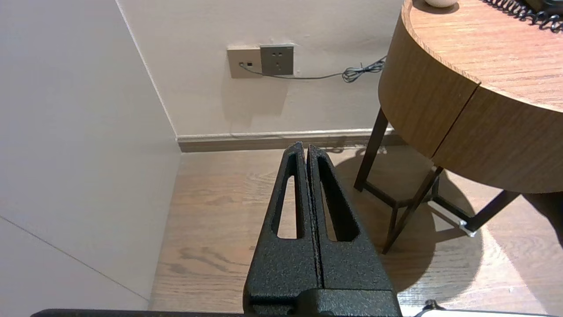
How much farther away does the surface at [437, 194] sit than the table located at [440, 110] (centimeters)? How much farther the surface at [437, 194] is than the table located at [440, 110] from the camera: 46.4 centimetres.
Tell me the distance from the viewpoint to the surface at [108, 83]. I need it in centimeters. Relative to the camera, the surface at [108, 83] sits at a depth of 58.5 centimetres.
What's the range from the camera to the surface at [509, 166] (centimeters)? From where the picture was taken, the surface at [509, 166] is about 39.3 centimetres away.
The surface at [226, 98] farther than the surface at [145, 293] by (centimeters)? Along the optical axis, the surface at [226, 98] is offset behind the surface at [145, 293] by 16.1 centimetres.
Give the depth of the surface at [142, 31] relative to the camera. I need it in centimeters. The image puts the surface at [142, 31] at a depth of 68.4 centimetres.
What's the depth of the surface at [265, 36] in this frame (centimeters)? In camera coordinates, the surface at [265, 36] has a depth of 71.1 centimetres.
